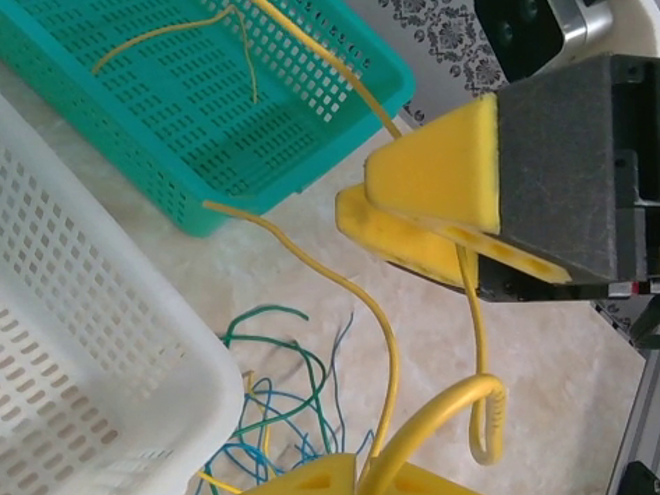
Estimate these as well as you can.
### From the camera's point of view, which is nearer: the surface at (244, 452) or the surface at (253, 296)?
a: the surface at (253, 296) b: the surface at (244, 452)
b

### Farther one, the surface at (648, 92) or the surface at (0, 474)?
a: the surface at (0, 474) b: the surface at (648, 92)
a

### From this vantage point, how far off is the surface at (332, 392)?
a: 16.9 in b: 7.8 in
a

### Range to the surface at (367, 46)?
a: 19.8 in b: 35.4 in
a

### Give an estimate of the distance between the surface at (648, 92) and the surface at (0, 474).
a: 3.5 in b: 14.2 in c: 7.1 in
b

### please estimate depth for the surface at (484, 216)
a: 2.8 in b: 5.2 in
b

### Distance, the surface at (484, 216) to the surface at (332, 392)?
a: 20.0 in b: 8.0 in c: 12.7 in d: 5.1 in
c

